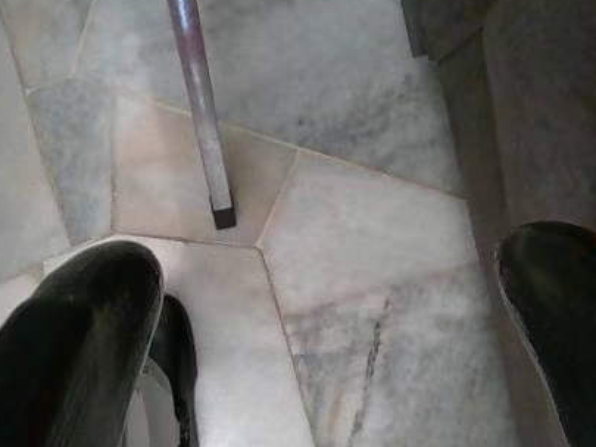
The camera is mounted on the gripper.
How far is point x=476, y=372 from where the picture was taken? 24.6 inches
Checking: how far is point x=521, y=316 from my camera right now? 3.8 inches
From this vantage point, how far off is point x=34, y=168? 23.3 inches
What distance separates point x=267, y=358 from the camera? 23.7 inches
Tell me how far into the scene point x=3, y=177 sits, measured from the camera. 23.2 inches
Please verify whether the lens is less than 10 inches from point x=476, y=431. No
